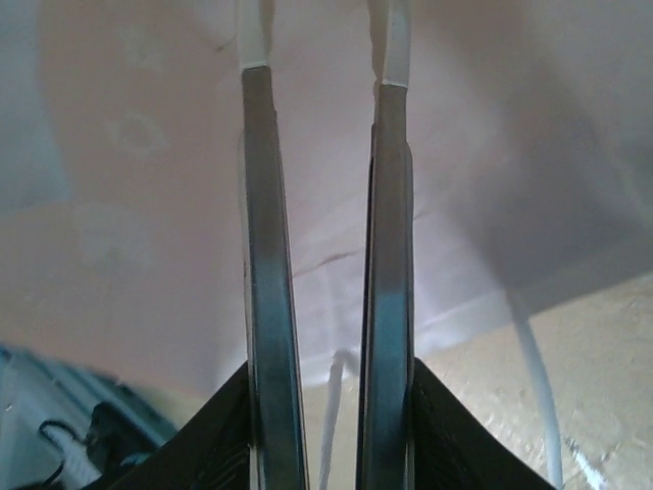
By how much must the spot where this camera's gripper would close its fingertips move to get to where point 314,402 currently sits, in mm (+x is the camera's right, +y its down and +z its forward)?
(-10, 80, 186)

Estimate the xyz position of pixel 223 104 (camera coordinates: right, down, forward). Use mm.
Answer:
(-72, -96, 278)

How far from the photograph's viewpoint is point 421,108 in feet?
0.771

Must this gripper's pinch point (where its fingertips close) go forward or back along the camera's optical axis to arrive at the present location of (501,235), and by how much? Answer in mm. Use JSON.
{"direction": "forward", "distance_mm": 121}

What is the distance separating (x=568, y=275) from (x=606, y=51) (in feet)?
0.358

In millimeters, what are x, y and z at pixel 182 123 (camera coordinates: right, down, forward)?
(-98, -81, 269)

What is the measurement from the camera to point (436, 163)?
0.232 metres

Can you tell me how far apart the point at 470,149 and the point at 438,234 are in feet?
0.166

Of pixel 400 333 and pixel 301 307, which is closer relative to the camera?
pixel 400 333

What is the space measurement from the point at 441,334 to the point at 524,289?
0.053 meters

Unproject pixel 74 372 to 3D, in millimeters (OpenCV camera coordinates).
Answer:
(-279, 143, 439)

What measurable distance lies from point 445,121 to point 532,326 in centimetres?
12.2

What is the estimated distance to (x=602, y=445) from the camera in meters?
0.196

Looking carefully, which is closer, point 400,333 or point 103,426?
point 400,333

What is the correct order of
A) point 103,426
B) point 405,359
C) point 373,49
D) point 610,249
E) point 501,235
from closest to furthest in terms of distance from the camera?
point 405,359 → point 610,249 → point 501,235 → point 373,49 → point 103,426

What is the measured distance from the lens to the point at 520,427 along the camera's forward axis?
215mm

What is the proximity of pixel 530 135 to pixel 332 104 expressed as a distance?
0.120m

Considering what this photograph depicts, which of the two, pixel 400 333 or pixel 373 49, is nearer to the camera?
pixel 400 333

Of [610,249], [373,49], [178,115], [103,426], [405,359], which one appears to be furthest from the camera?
[103,426]

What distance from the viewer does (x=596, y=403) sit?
19.7cm

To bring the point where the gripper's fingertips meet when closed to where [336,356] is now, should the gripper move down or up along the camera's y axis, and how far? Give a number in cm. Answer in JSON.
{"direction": "down", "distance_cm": 4.4}

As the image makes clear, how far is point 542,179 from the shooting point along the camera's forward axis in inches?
8.08

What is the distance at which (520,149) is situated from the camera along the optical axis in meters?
0.210

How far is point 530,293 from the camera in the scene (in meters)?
0.210

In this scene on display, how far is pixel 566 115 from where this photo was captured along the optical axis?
0.199 metres

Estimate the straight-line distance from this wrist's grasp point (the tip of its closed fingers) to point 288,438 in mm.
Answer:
23
